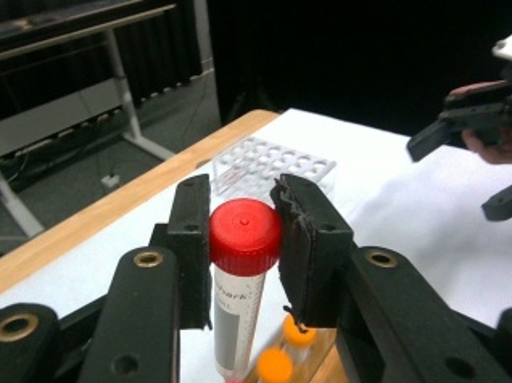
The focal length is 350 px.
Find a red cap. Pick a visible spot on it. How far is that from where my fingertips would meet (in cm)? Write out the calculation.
Where the fingertips would meet: pixel (242, 213), depth ~ 11.2 cm
Red cap: pixel (245, 226), depth ~ 9.1 cm
Forward = object depth - fingertip depth = 9.1 - 11.2 = -2.1 cm
Right of the fingertips ~ -0.1 cm
Down from the fingertips ~ 0.2 cm
Total distance = sqrt(forward**2 + right**2 + down**2) = sqrt((-2.1)**2 + (-0.1)**2 + 0.2**2) = 2.1 cm
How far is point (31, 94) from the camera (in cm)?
192.9
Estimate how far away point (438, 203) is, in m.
0.474
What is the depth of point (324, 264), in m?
0.075
